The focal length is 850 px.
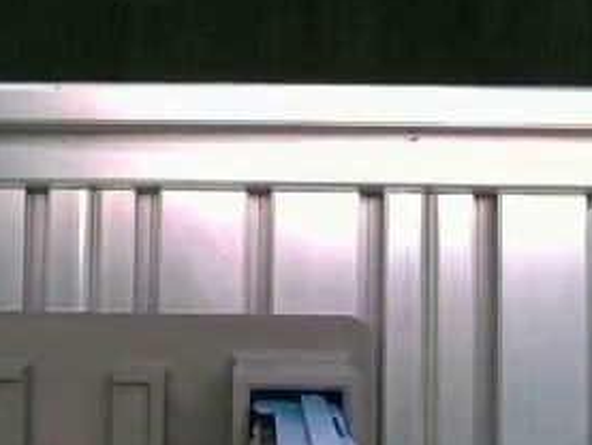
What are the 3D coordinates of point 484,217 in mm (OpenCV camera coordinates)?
(65, -2, 301)

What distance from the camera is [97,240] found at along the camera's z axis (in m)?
0.290

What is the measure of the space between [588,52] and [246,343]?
0.893 m

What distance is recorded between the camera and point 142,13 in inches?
40.85

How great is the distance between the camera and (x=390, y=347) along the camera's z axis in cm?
29.7

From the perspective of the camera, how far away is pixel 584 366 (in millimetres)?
302

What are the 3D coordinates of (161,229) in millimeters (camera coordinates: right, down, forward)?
(-47, 3, 291)

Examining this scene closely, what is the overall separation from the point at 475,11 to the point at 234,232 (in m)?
0.837

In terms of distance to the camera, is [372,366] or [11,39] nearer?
[372,366]

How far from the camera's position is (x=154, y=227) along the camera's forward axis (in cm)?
29.1

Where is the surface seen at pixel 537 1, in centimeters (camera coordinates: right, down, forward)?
(29.5, -27.2, 105.5)

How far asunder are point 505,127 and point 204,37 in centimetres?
78.7

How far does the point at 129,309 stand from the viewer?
289mm

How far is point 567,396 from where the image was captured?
0.988 ft

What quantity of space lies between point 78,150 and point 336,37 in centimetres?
79.1

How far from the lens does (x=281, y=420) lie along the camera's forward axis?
23.2 centimetres

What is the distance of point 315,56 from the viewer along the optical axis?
104.2 centimetres

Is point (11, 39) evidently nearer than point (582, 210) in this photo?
No

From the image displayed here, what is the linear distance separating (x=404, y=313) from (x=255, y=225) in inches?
2.36

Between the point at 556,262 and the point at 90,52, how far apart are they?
2.763 ft
